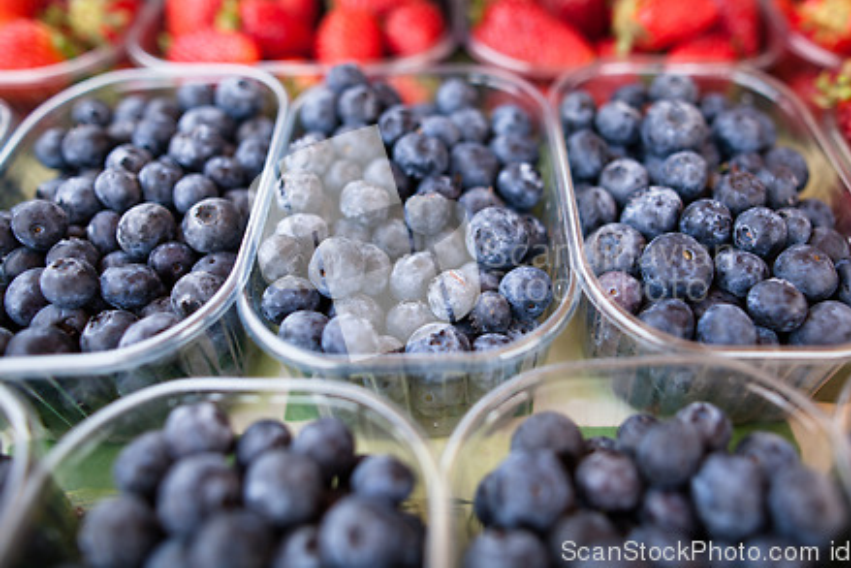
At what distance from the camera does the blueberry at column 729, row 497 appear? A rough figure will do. 16 cm
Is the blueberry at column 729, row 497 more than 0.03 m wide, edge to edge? no
